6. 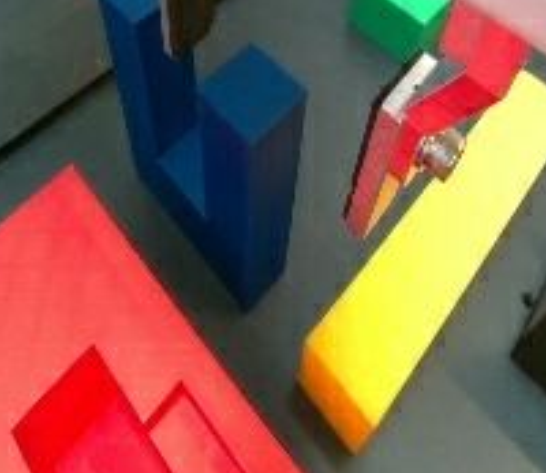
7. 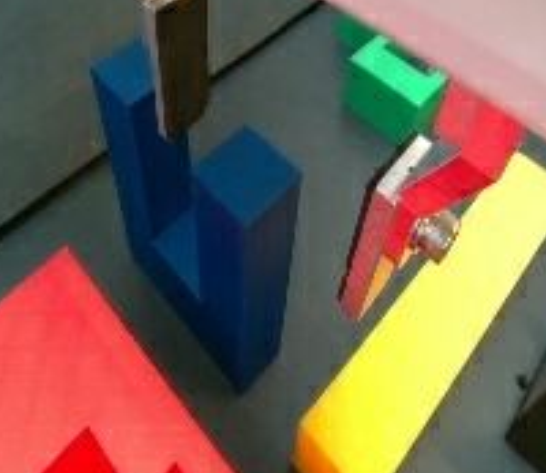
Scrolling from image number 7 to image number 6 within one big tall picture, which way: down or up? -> down
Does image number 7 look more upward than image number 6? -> yes
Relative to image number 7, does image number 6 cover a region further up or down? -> down
